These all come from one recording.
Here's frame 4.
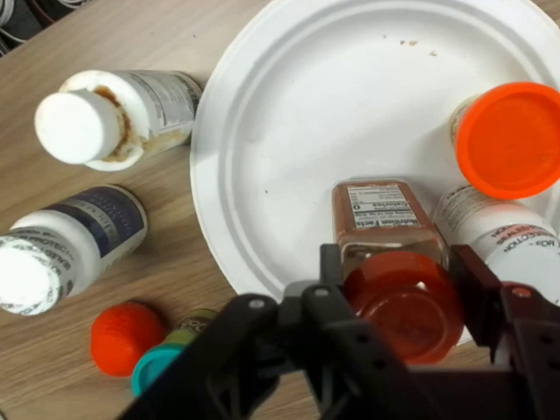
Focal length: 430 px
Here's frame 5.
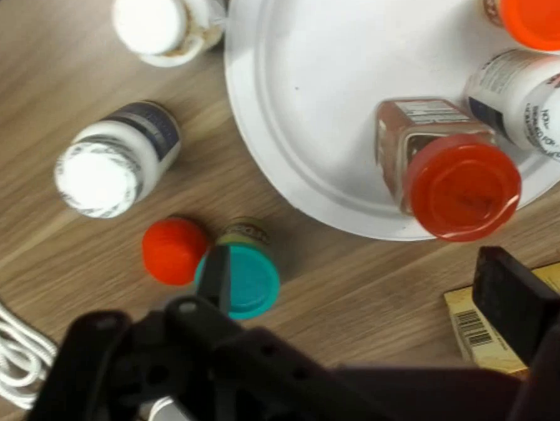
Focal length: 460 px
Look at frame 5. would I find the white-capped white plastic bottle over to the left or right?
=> Right
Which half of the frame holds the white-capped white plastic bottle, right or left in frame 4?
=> Left
